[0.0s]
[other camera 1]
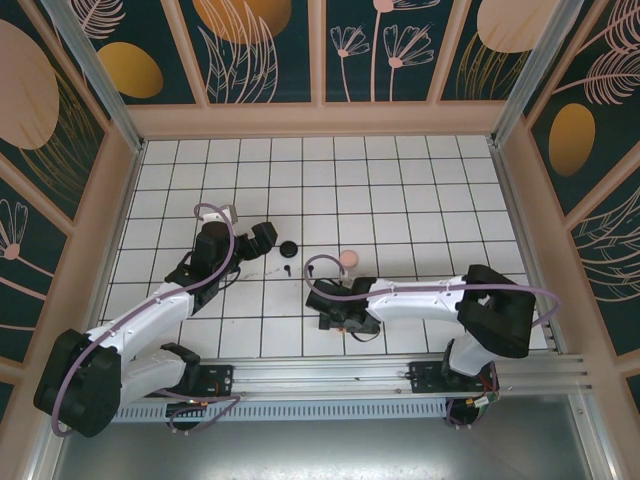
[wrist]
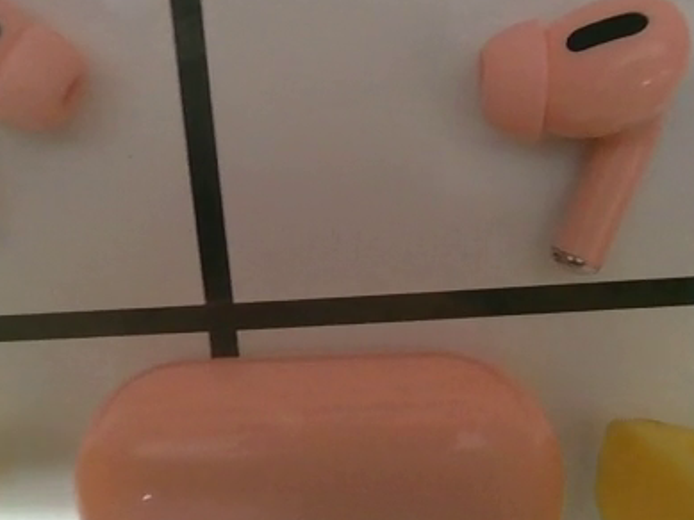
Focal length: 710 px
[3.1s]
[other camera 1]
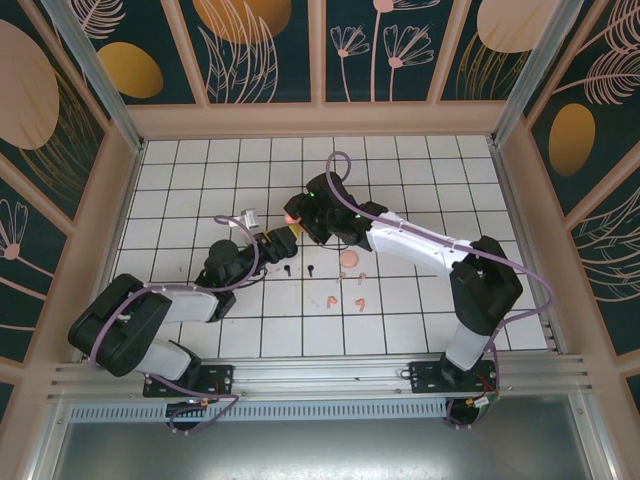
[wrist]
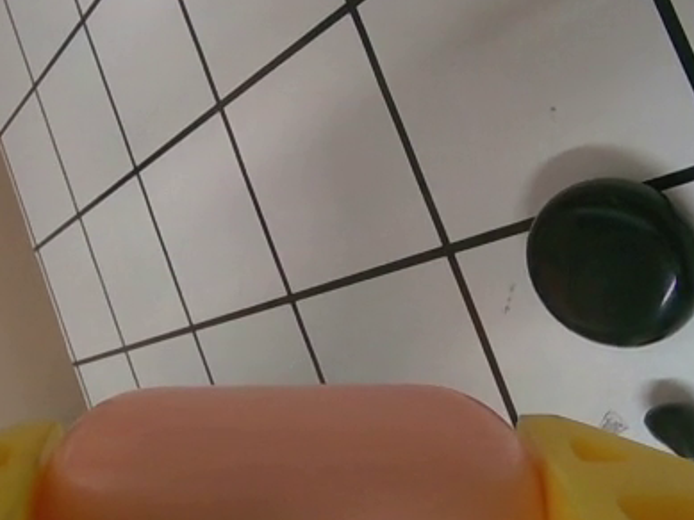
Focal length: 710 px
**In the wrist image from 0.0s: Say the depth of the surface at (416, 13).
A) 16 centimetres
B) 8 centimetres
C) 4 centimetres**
B

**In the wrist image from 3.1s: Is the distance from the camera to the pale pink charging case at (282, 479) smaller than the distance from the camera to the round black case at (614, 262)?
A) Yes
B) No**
A

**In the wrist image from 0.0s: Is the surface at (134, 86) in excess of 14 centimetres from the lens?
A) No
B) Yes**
A

